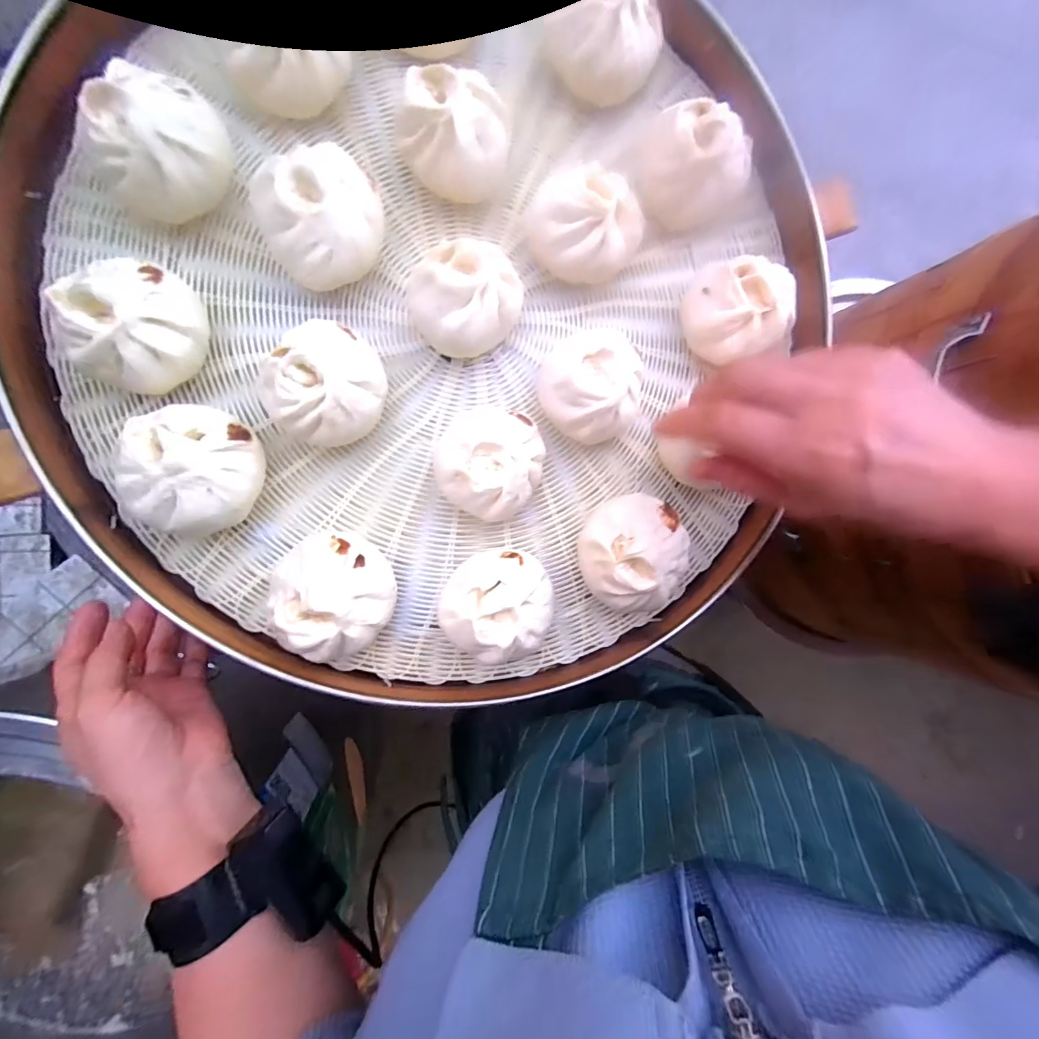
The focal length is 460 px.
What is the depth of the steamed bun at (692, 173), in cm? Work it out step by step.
Edges: (693, 98), (692, 229)
Actual size ≈ 8.5 cm
Apparent size = √((693 − 692)² + (229 − 98)²) = 131 px
Depth = focal length × actual size ÷ apparent size = 460 × 8.5 ÷ 131 = 29.8 cm
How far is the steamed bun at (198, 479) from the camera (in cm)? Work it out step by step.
Edges: (112, 472), (266, 472)
Actual size ≈ 8.6 cm
Apparent size = 266 − 112 = 154 px
Depth = focal length × actual size ÷ apparent size = 460 × 8.6 ÷ 154 = 25.7 cm
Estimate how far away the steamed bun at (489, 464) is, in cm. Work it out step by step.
Edges: (489, 407), (489, 522)
Actual size ≈ 7.2 cm
Apparent size = 522 − 407 = 115 px
Depth = focal length × actual size ÷ apparent size = 460 × 7.2 ÷ 115 = 28.8 cm
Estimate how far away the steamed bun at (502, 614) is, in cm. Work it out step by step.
Edges: (437, 607), (553, 607)
Actual size ≈ 7.2 cm
Apparent size = 553 − 437 = 116 px
Depth = focal length × actual size ÷ apparent size = 460 × 7.2 ÷ 116 = 28.6 cm
